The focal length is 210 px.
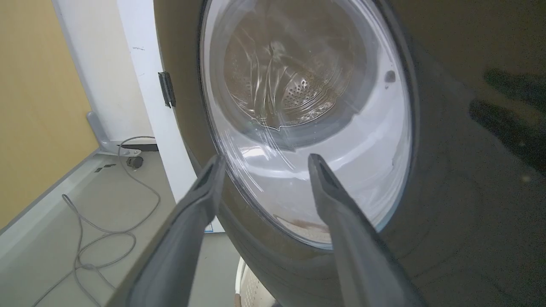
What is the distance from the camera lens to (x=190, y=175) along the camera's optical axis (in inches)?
20.17

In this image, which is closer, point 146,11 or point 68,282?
point 146,11

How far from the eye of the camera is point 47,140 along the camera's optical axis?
720mm

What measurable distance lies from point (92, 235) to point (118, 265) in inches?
6.91

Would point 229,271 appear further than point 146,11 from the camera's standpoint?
Yes

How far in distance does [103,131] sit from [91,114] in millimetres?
101

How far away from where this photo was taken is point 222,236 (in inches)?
25.40

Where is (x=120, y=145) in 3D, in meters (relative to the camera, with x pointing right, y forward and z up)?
(-0.738, 1.015, 0.009)

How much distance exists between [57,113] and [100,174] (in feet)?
1.027

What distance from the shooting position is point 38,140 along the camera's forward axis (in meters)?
0.687

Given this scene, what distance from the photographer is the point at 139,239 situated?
64.6cm

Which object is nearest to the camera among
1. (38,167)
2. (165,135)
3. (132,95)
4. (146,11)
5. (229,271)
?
(146,11)

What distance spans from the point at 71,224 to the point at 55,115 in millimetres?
410

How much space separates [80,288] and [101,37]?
86.0 centimetres

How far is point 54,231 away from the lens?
0.670 meters

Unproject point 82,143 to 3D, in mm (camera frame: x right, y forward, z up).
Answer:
(-807, 873, 14)

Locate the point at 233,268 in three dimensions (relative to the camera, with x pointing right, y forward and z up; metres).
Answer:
(-0.098, 0.560, -0.329)

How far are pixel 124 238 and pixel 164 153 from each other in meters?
0.395

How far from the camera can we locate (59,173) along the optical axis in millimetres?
770

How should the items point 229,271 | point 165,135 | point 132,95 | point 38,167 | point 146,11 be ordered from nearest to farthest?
1. point 146,11
2. point 165,135
3. point 229,271
4. point 38,167
5. point 132,95

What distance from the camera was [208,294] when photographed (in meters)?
0.510

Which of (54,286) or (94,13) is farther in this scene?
(94,13)

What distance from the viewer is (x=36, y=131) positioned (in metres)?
0.679
